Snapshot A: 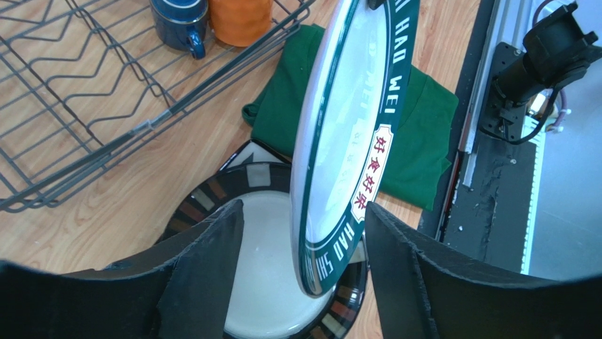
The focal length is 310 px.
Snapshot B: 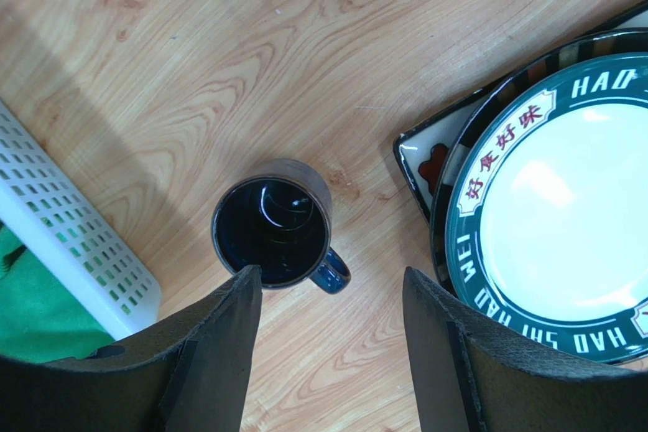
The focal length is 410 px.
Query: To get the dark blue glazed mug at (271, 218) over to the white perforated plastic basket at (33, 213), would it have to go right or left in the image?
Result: Left.
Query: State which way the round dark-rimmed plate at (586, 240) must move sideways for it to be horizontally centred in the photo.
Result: Left.
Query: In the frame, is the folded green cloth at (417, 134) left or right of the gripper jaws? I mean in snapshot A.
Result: Right.
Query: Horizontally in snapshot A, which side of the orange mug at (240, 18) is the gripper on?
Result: Right.
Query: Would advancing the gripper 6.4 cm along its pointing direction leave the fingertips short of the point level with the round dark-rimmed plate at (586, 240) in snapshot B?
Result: Yes.
